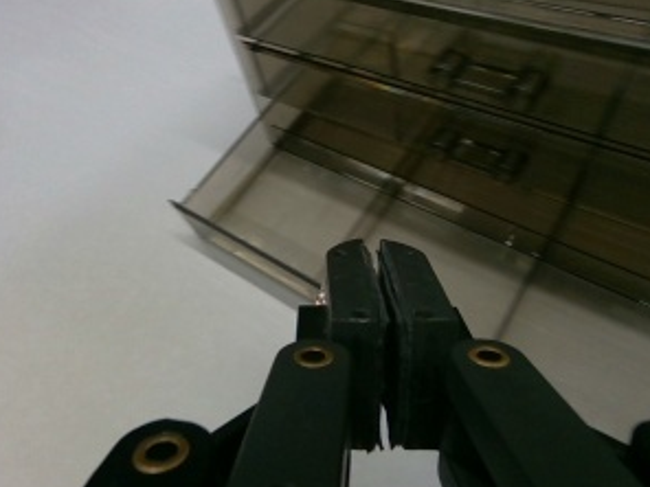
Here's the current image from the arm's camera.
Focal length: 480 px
Give the depth of the open drawer at (304, 211) relative to the camera. In cm, please. Digits only.
24.0

Estimate the camera's range to the point at (128, 308). In cm, please. Digits only.
22.9

Give me the direct distance from the point at (310, 231) to the open drawer at (304, 211). In cm, please. Digits only.
1.3

